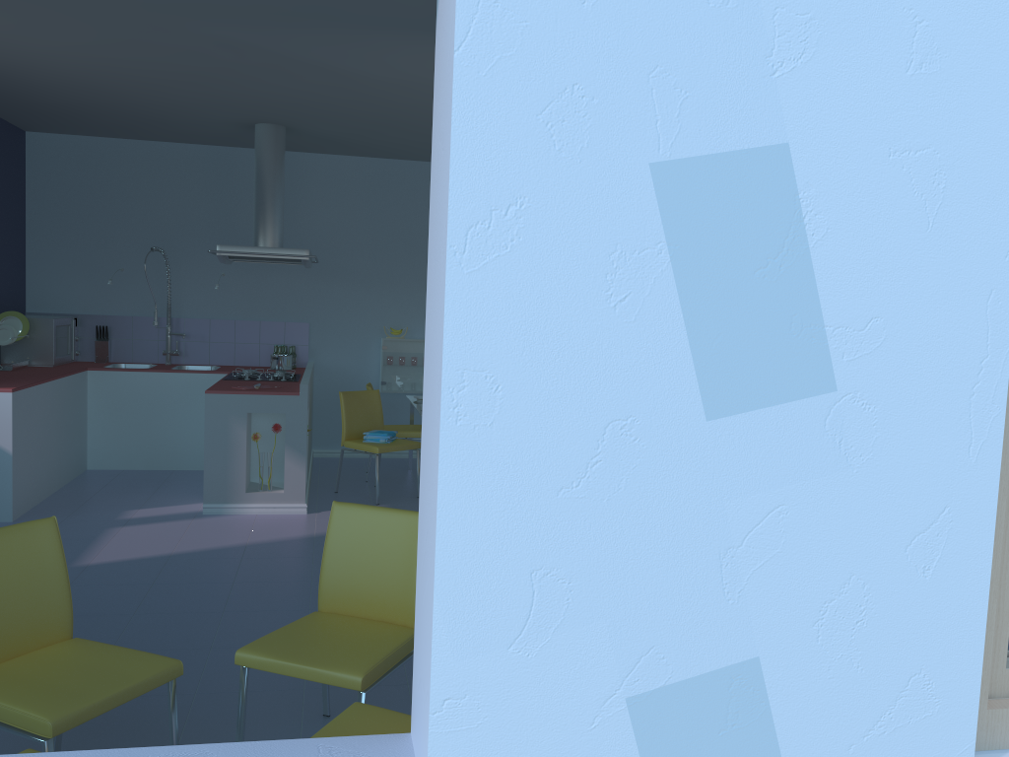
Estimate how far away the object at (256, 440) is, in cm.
536.3
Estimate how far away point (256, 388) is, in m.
5.481
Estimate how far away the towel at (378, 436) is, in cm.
596.4
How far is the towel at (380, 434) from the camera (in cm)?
596.6
